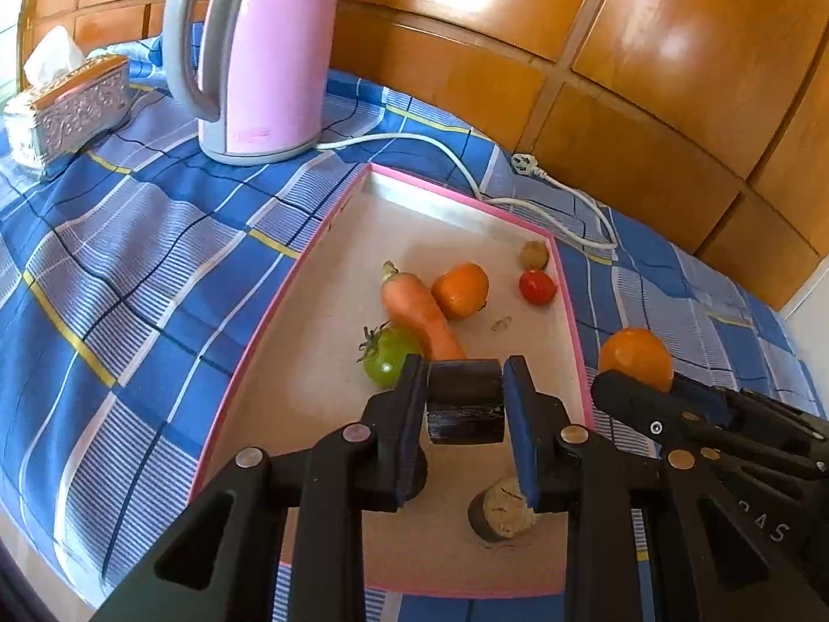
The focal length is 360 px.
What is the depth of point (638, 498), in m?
0.06
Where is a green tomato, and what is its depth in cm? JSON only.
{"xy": [386, 347], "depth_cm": 17.6}
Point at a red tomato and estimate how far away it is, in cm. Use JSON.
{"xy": [535, 283], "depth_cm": 28.5}
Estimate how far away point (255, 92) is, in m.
0.25
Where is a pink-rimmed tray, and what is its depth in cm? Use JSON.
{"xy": [299, 383], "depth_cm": 16.9}
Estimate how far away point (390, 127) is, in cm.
45.2
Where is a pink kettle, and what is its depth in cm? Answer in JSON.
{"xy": [257, 94], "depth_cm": 25.0}
